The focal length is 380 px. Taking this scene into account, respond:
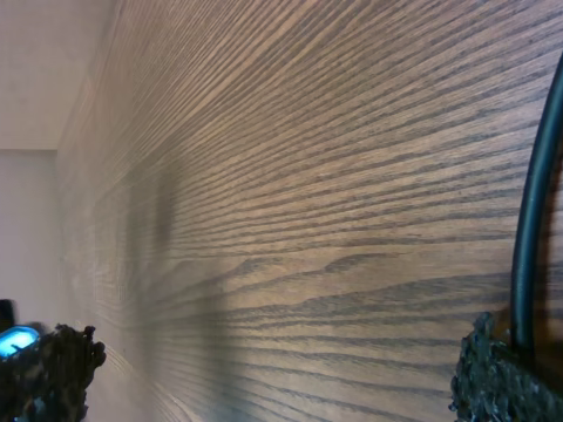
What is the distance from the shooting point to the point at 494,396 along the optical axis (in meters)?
0.081

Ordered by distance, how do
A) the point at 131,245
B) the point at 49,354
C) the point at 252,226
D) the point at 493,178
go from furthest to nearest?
1. the point at 131,245
2. the point at 252,226
3. the point at 493,178
4. the point at 49,354

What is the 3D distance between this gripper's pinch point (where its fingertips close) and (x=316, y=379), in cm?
8.8

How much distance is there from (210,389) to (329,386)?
134 mm

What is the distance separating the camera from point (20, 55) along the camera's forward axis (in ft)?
1.455

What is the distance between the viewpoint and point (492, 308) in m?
0.106

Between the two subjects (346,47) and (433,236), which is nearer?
(433,236)

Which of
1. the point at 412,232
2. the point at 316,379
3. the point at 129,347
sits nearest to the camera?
the point at 412,232

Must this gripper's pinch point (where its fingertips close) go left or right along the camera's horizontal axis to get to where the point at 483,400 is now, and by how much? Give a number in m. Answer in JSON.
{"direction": "right", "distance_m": 0.046}

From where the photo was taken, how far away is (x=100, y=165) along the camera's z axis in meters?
0.483

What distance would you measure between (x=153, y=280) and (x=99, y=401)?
47.4 cm

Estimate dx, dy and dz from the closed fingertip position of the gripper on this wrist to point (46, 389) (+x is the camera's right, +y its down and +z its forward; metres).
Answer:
(-0.047, 0.002, -0.018)

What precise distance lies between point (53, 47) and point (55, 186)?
56.0 centimetres

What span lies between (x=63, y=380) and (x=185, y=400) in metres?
0.257

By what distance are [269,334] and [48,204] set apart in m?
0.889

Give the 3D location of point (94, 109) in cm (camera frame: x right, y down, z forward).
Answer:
(-24.0, -13.1, 48.5)

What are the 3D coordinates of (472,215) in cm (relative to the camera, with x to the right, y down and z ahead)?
(5.4, 0.1, 10.8)

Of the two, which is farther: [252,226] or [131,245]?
[131,245]

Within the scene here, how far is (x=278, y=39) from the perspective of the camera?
17.1 centimetres

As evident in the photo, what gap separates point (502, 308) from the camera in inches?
4.07

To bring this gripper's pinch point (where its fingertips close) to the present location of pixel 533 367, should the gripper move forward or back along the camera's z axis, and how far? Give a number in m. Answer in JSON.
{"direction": "back", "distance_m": 0.023}

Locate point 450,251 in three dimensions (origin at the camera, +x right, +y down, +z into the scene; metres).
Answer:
(0.051, 0.012, 0.114)

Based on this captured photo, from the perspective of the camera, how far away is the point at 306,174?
163 mm

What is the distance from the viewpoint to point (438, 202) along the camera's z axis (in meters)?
0.116

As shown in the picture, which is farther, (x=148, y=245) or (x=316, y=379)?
(x=148, y=245)

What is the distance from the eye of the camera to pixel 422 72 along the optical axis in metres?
0.116

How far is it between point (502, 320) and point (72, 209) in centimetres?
76.1
